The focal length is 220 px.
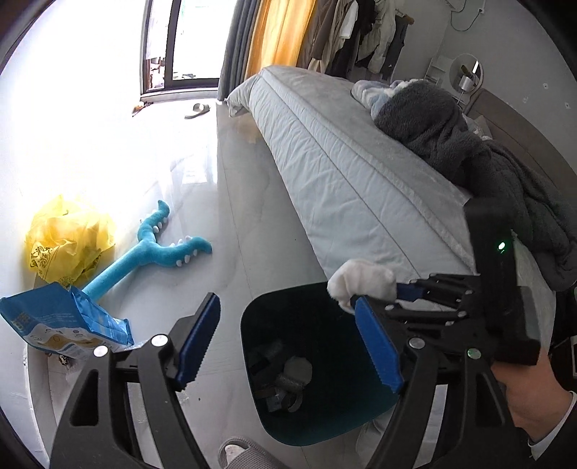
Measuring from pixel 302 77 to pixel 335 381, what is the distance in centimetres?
96.3

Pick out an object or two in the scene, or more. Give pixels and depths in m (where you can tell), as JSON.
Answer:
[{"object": "grey blanket", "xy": [469, 144]}, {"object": "blue plush toy", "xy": [155, 249], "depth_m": 0.558}, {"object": "sock", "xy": [362, 281], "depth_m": 0.194}, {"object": "crumpled yellow plastic bag", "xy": [69, 238]}, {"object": "bed", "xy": [343, 173], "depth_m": 0.391}, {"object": "slipper", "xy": [197, 108], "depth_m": 1.306}]

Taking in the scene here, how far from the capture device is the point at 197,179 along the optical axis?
2.786ft

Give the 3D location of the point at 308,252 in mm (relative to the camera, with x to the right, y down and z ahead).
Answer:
(71, 43, 729)

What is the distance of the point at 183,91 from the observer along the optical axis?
1437mm

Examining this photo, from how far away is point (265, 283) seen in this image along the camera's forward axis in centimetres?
62.8

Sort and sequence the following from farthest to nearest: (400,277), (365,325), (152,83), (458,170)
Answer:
(152,83) → (458,170) → (400,277) → (365,325)

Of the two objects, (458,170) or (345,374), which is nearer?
(458,170)

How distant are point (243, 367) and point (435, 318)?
0.48 meters

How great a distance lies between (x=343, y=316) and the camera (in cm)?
41.8

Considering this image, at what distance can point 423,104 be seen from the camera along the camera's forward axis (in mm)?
314

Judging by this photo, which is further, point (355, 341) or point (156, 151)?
point (156, 151)

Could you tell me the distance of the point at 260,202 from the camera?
0.83 metres

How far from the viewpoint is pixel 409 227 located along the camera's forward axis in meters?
0.28

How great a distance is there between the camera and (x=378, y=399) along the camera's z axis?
273 mm

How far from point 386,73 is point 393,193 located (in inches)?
80.08

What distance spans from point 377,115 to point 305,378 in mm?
623

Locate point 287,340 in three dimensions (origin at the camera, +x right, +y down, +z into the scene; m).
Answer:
(0.002, 0.243, 0.498)
